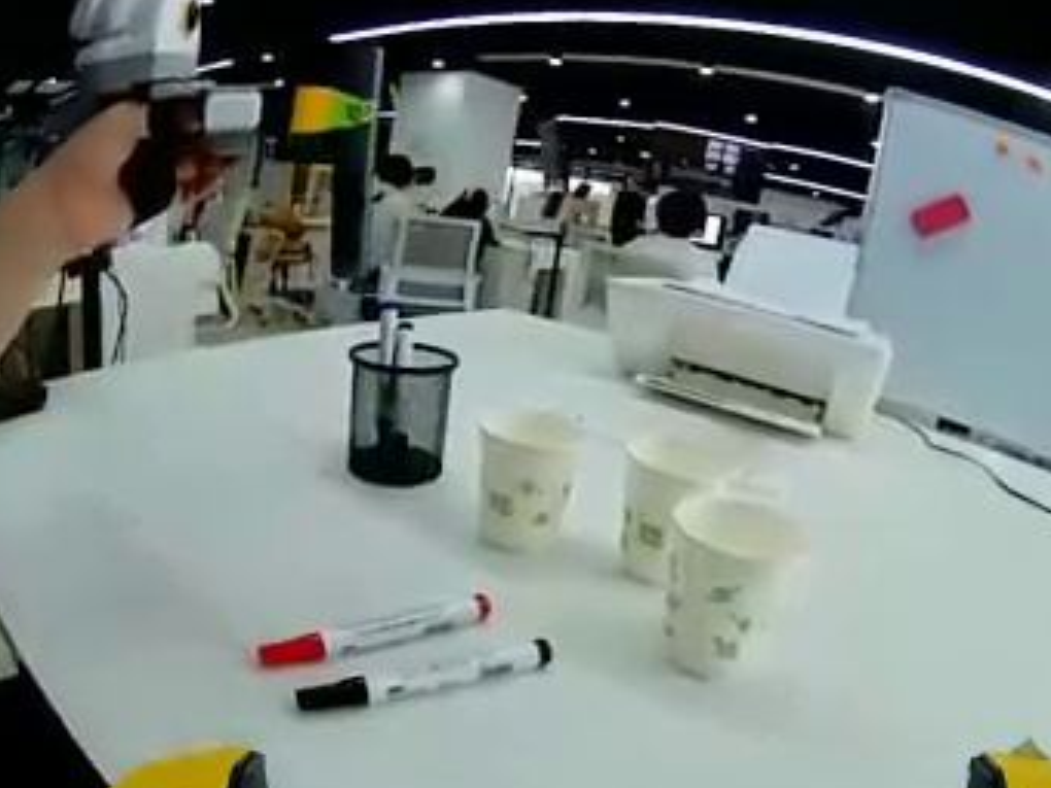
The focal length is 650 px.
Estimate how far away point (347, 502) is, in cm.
45.7
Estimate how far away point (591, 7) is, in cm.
357.4
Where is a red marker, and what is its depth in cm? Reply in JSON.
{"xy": [431, 619], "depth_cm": 33.8}
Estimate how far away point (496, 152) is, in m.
4.782
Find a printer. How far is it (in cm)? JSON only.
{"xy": [697, 341], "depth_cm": 94.9}
